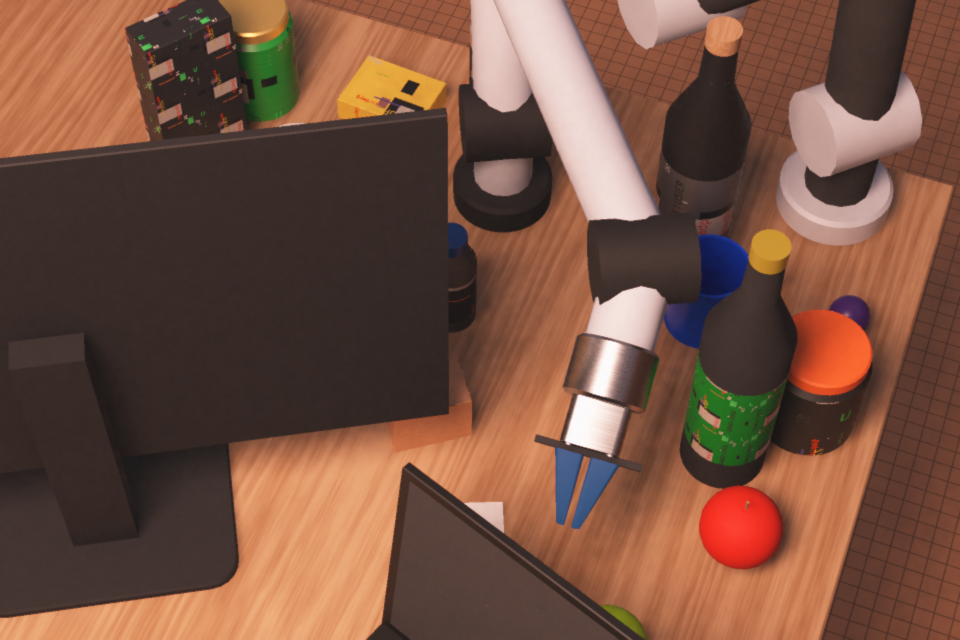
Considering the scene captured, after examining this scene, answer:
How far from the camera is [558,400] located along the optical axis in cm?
160.3

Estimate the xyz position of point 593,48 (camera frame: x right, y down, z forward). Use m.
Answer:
(0.179, -0.429, 2.779)

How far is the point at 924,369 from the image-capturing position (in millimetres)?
2431

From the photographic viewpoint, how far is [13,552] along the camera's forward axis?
1.495 m

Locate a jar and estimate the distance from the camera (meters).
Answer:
[265,57], 1.715 meters

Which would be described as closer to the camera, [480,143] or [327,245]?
[327,245]

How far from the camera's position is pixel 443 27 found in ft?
9.193

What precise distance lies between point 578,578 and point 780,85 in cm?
142.4

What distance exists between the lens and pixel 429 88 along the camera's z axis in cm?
178.6

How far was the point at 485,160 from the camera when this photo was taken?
1642mm

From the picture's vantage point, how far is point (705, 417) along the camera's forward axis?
4.850 ft

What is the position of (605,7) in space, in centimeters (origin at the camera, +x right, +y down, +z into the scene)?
(20.2, -50.3, 283.3)

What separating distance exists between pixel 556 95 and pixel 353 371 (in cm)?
28.5

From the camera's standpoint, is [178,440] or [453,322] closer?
[178,440]

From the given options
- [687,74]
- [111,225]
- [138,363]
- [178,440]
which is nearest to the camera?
[111,225]

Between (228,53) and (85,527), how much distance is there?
0.469 m

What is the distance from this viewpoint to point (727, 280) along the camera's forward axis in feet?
5.416

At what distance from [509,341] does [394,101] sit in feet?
0.980
